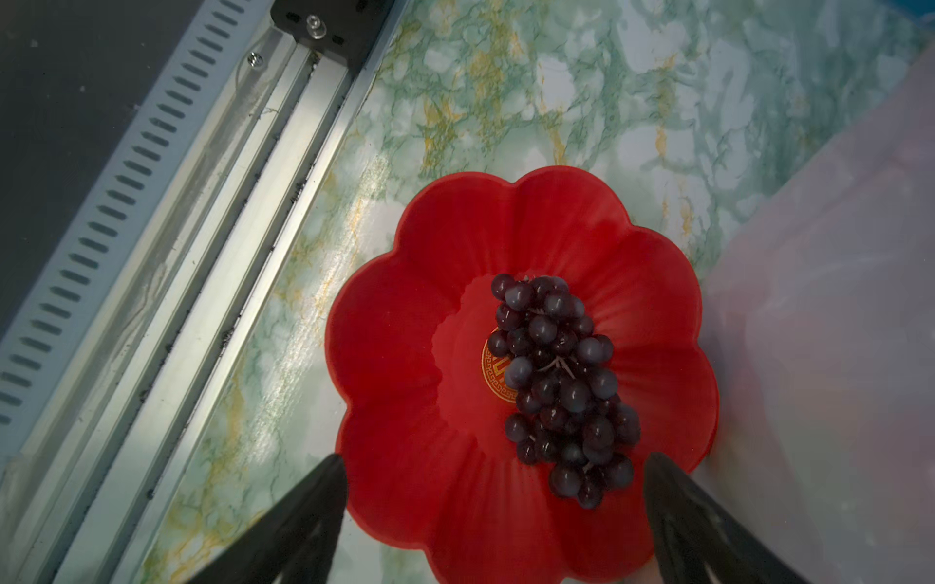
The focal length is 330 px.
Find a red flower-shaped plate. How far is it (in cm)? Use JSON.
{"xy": [446, 495], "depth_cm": 20.4}
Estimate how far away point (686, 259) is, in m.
0.208
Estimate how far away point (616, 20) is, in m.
0.300
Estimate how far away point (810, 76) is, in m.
0.335
